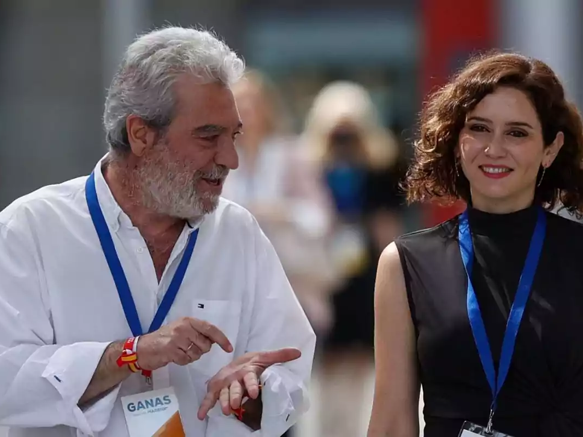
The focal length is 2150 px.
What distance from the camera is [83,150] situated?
16.3m

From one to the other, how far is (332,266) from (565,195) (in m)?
4.62

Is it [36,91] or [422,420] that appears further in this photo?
[36,91]

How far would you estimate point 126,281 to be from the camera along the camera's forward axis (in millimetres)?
5451

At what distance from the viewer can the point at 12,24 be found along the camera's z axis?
654 inches

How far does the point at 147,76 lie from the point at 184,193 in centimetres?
31

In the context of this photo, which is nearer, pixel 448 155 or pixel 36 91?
pixel 448 155

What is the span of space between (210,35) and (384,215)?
6.10 meters

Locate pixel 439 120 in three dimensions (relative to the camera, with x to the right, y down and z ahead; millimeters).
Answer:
(407, -270, 5917)

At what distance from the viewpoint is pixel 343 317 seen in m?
10.8

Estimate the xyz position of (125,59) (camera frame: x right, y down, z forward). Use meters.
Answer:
(-0.43, -0.41, 5.61)

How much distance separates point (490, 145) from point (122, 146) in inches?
38.1

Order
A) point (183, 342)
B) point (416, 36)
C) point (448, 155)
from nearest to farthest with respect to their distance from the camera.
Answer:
point (183, 342) < point (448, 155) < point (416, 36)

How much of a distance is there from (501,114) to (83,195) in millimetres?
1112

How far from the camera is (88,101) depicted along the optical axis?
1643 cm

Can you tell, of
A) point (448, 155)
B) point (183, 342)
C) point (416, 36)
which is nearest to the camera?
point (183, 342)

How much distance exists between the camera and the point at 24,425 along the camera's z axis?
5.18 metres

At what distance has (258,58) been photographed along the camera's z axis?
16.1m

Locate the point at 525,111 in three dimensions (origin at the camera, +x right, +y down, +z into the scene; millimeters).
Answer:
(607, -279, 5584)

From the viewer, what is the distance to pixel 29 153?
1652 cm

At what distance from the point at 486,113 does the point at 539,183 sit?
41 centimetres

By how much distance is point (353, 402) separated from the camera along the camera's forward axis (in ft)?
37.5

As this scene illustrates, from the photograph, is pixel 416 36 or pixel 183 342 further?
pixel 416 36
